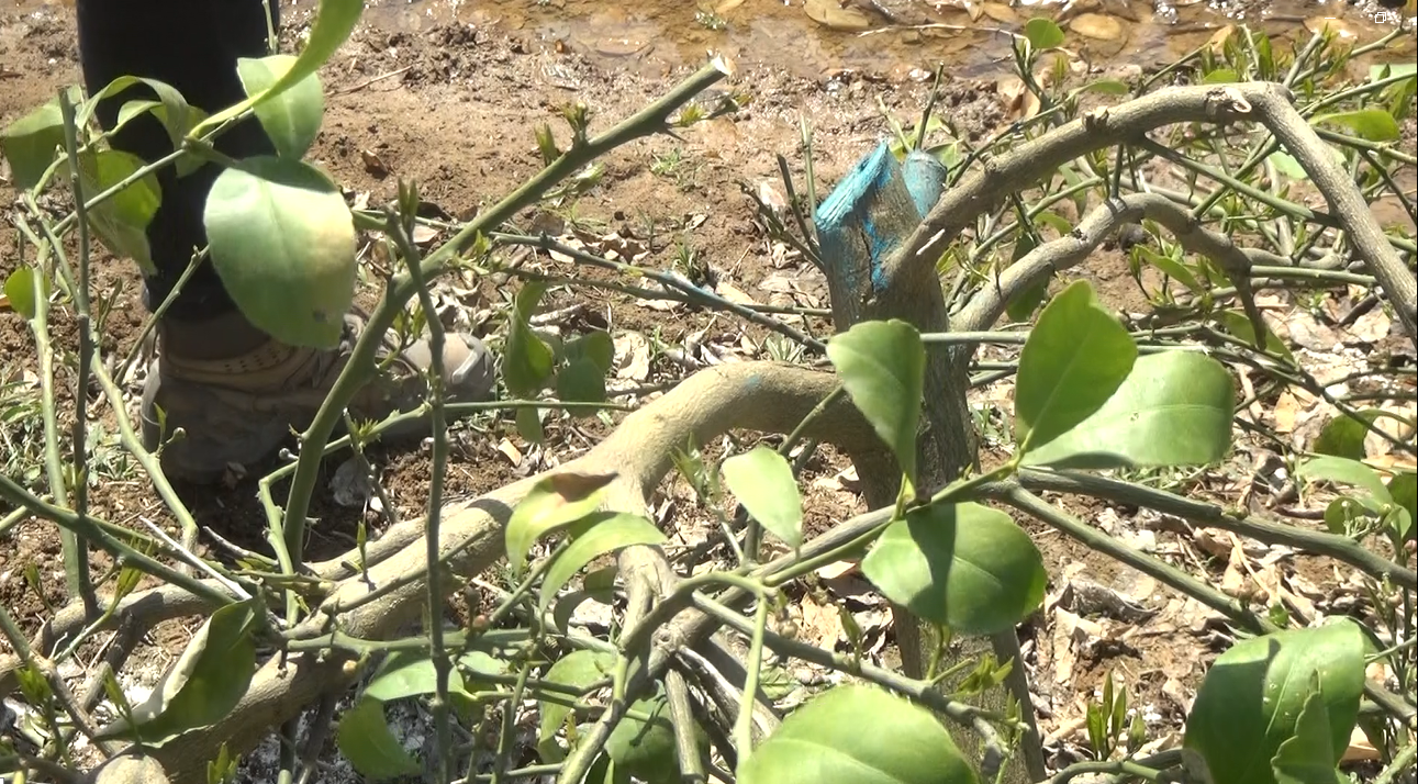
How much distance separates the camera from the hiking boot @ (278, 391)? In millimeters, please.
Roughly 1545 millimeters from the viewpoint.
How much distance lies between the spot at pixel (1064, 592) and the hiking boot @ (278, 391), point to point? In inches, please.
Best guess: 28.1 inches.
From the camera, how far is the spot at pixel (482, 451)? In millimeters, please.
The depth is 1659 millimeters.
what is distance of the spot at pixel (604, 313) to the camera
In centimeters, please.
Around 183.4 centimeters.
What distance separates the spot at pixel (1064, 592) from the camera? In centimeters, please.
149.8 centimeters or so.
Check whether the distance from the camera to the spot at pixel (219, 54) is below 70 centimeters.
no
